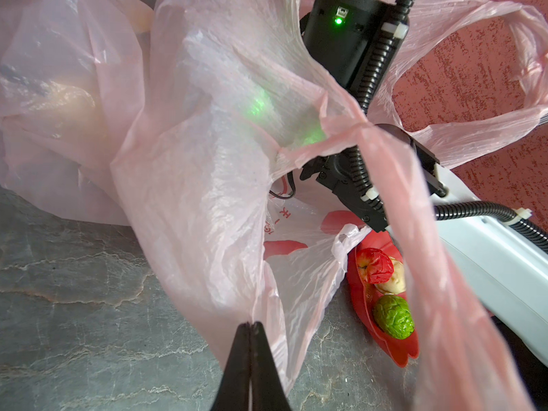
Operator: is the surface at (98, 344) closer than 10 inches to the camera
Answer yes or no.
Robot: yes
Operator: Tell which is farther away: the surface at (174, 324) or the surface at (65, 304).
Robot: surface at (174, 324)
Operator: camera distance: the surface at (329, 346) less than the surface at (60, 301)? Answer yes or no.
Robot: no
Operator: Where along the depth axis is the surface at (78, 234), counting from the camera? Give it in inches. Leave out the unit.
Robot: 6.9
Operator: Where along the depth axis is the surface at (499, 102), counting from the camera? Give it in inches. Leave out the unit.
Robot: 29.1
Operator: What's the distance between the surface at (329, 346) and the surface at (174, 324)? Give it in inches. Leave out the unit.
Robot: 10.1
